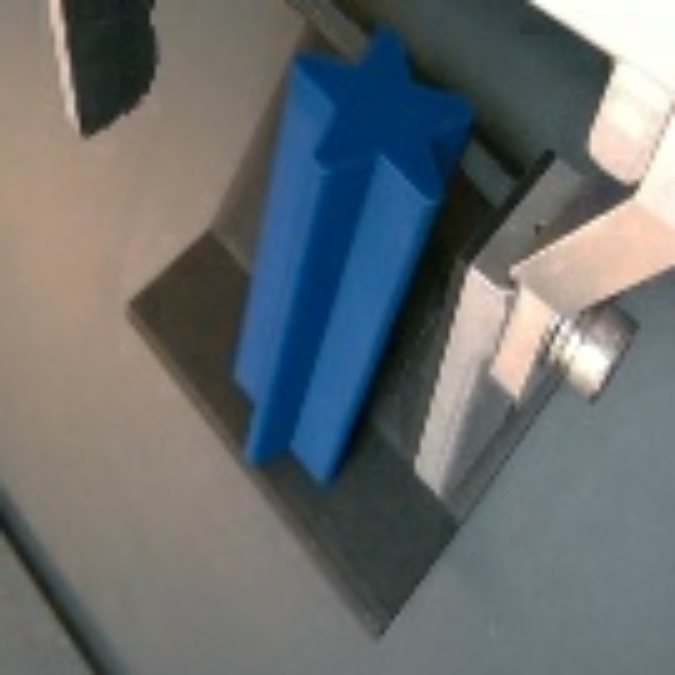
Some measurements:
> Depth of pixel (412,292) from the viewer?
26.0 cm
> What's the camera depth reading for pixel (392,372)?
26.4 cm
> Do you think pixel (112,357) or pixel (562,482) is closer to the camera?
pixel (562,482)
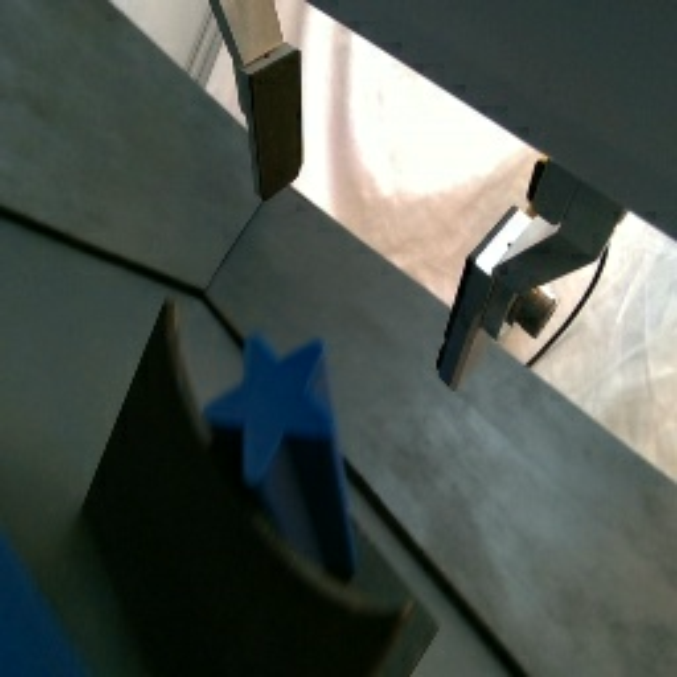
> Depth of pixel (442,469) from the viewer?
35.5 cm
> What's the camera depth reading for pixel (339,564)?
19.1 cm
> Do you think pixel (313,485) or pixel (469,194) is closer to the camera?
pixel (313,485)
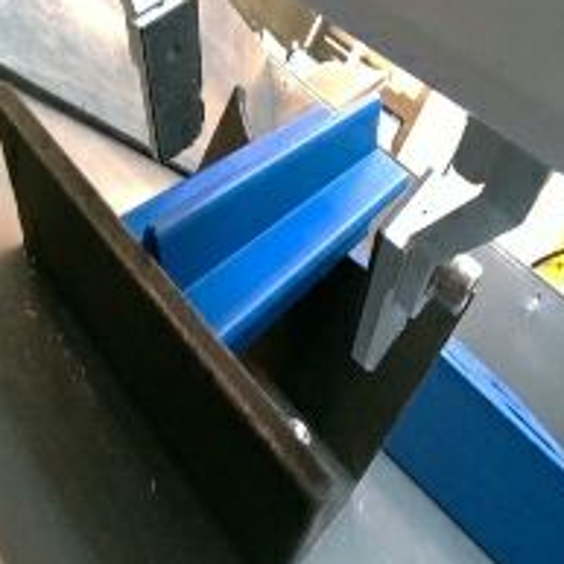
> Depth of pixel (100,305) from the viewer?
11.9 cm
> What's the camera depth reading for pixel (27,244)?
14.5 cm
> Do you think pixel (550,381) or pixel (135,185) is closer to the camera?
pixel (135,185)
